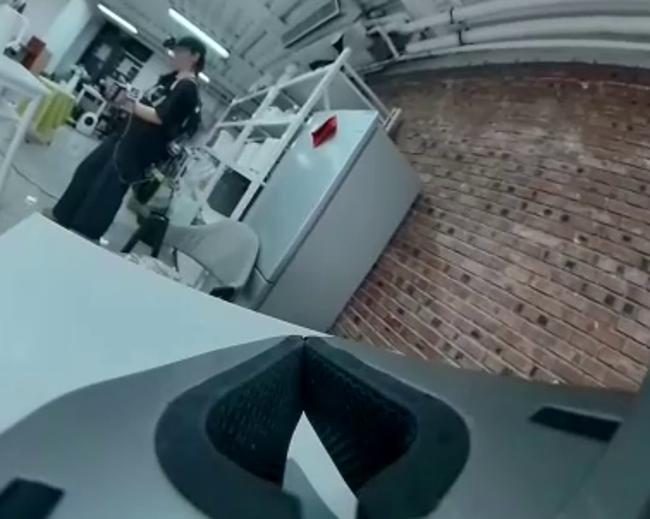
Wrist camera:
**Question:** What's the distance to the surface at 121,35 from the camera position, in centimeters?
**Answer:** 302.7 cm

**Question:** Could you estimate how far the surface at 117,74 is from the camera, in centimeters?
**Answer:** 342.0 cm

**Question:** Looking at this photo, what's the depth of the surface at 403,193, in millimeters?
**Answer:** 1299 mm

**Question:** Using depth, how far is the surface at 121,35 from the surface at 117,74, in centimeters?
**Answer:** 84.9 cm

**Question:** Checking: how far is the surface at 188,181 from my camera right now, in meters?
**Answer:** 2.663 m

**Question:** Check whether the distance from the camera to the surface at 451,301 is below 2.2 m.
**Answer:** Yes

